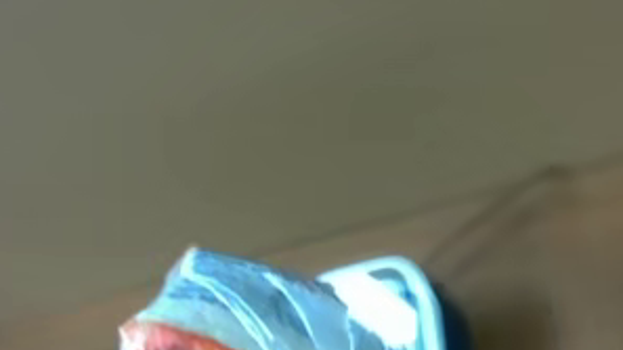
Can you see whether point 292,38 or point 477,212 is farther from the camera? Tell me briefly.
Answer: Seen from the camera, of point 292,38 and point 477,212 the further one is point 477,212.
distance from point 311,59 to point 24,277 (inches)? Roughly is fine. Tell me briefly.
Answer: Point 311,59 and point 24,277 sit about 17 in from each other.
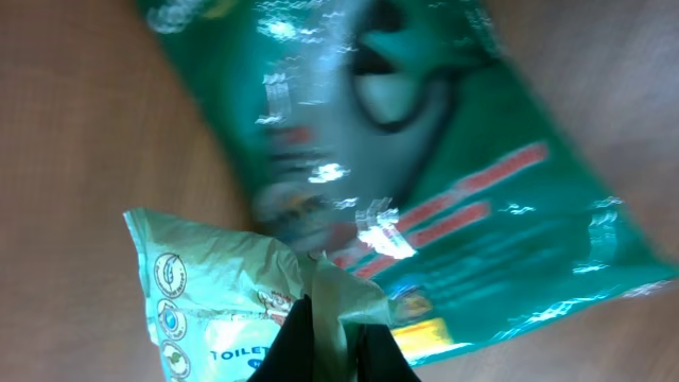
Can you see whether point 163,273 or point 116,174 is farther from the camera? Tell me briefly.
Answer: Seen from the camera, of point 163,273 and point 116,174 the further one is point 116,174.
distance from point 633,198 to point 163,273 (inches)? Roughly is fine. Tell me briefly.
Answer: Point 633,198 and point 163,273 sit about 8 in from each other.
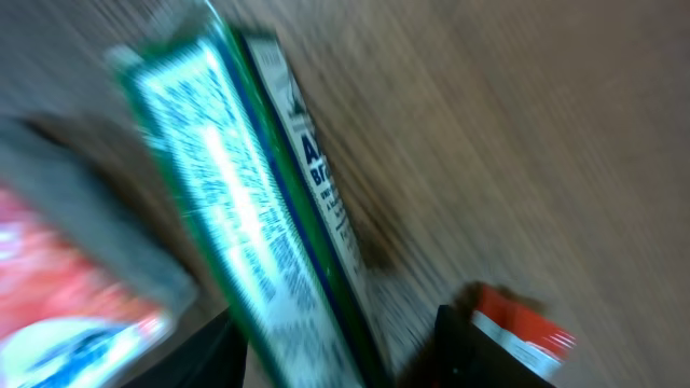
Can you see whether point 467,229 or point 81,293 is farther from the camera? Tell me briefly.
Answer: Seen from the camera, of point 467,229 and point 81,293 the further one is point 467,229.
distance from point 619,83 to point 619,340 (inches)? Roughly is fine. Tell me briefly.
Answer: Point 619,83 and point 619,340 sit about 4 in from each other.
